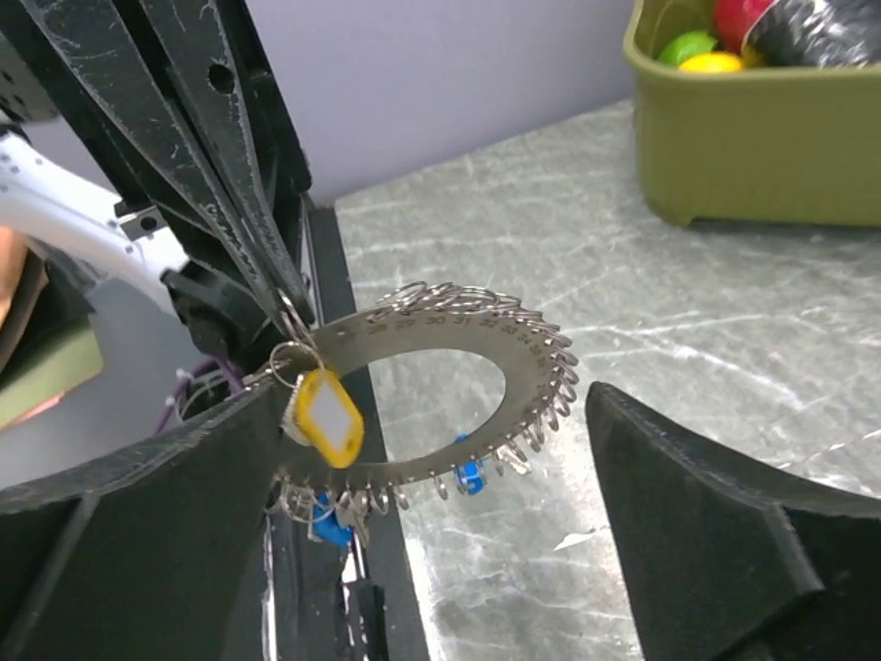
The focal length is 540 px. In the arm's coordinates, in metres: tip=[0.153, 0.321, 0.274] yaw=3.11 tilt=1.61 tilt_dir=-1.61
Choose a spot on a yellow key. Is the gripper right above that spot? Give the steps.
Yellow key: at (325, 416)
Spot straight below the gripper: (535, 631)
Error right in the picture ≈ -0.043 m
Error up in the picture ≈ 0.015 m
Picture right, in the arm's axes = (cos(yaw), sin(yaw)) = (cos(3.11), sin(3.11)) = (-1.000, 0.032)
Picture up, in the arm's axes = (-sin(yaw), cos(yaw)) = (-0.032, -1.000)
Move = error right × picture right + error up × picture up = -0.043 × (-1.000, 0.032) + 0.015 × (-0.032, -1.000) = (0.043, -0.016) m
Goal = tip + move = (0.153, 0.321) + (0.043, -0.016) = (0.196, 0.305) m
Distance to move = √(0.043² + (-0.016)²) = 0.046 m
Lined up (within 0.02 m)? 0.046 ≥ 0.02, so no
